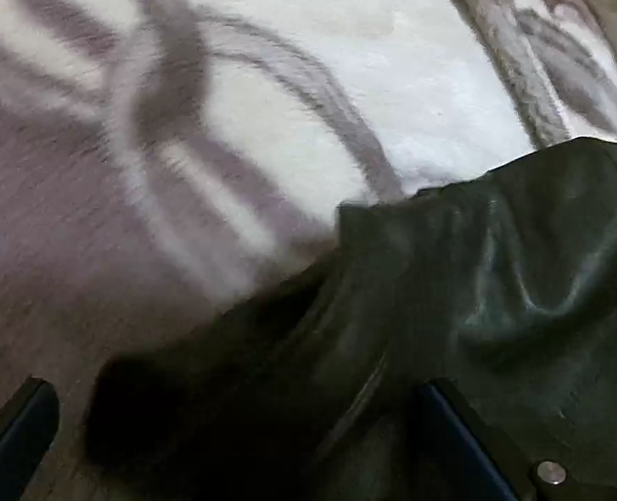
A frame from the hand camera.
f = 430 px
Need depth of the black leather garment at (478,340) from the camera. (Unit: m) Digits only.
0.134

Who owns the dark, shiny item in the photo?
The photo doesn't show who owns it, so I can't tell.

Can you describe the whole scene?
A crumpled, dark, leather-like item lies across the lower right of a plush fabric with a cream and brownish-purple pattern of curving shapes. The tips of a dark gripper reach in from the bottom edge, one at the left and one over the dark item. The lighting is dim toward the bottom, and the image is somewhat blurry.

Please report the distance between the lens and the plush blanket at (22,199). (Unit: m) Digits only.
0.129

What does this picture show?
It shows a dark, shiny, leather-like item lying on a soft, patterned fabric, with parts of a gripper at the bottom edge.

